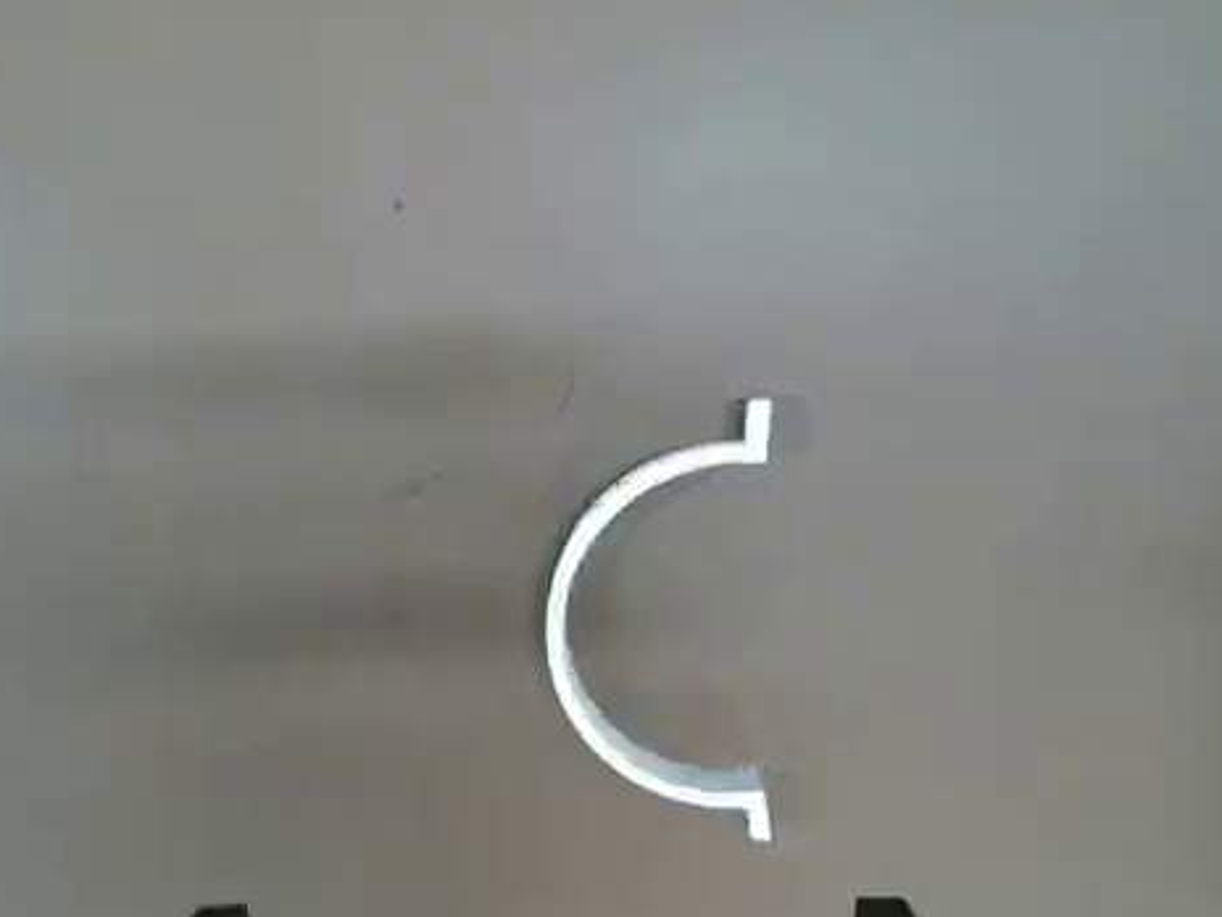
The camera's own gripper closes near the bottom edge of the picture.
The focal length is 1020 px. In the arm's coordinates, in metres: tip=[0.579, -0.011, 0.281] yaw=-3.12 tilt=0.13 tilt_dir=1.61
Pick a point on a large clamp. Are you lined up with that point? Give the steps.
Large clamp: pixel (562, 617)
Where the gripper would land: (599, 515)
Offset right in the image ≈ -0.017 m
Offset up in the image ≈ -0.044 m
Image right, in the arm's axes = (cos(yaw), sin(yaw)) = (cos(-3.12), sin(-3.12)) = (-1.000, -0.022)
Image up, in the arm's axes = (-sin(yaw), cos(yaw)) = (0.022, -1.000)
Move = offset right × image right + offset up × image up = -0.017 × (-1.000, -0.022) + (-0.044) × (0.022, -1.000) = (0.016, 0.044) m
New position = tip + move = (0.579, -0.011) + (0.016, 0.044) = (0.595, 0.033) m
Distance to move = √(0.016² + 0.044²) = 0.047 m
Lined up (within 0.02 m)? 0.047 ≥ 0.02, so no
